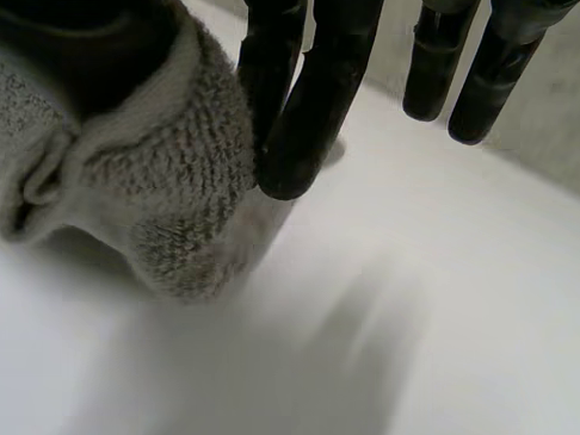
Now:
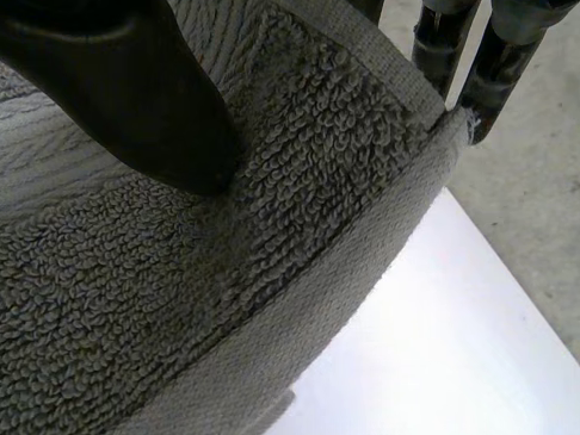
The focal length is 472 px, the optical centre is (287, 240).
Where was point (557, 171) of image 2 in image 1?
[535, 83]
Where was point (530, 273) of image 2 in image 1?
[550, 168]
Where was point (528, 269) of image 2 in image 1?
[547, 166]
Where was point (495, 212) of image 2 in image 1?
[502, 134]
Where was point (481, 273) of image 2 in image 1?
[512, 182]
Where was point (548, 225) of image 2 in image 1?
[547, 126]
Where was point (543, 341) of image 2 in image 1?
out of view
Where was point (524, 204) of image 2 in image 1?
[521, 118]
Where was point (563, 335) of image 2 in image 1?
out of view
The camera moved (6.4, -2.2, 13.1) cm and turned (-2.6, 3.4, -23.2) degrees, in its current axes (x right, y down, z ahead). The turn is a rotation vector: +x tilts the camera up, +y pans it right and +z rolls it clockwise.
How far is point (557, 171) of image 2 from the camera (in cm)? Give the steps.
Same point in image 1: (535, 83)
Lens distortion: small
Corrected for the turn = (535, 83) rotated by (2.6, -3.4, 23.2) degrees = (548, 168)
Shift in x = 548 - 557 = -9 px, too small to triangulate
Depth by eye ≈ 48.0 cm
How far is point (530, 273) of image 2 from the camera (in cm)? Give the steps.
Same point in image 1: (550, 168)
Lens distortion: small
Corrected for the turn = (550, 168) rotated by (2.6, -3.4, 23.2) degrees = (527, 250)
Shift in y = 250 - 273 = -23 px
Pixels from centre = 250 - 240 = 10 px
Depth = (focal length · move down - pixels from centre · move ahead) / shift = (472 · (-2.2) - 10 · 13.1) / (-23) = (-1038.4 - 131) / (-23) = -1169.4 / (-23) = 50.8 cm
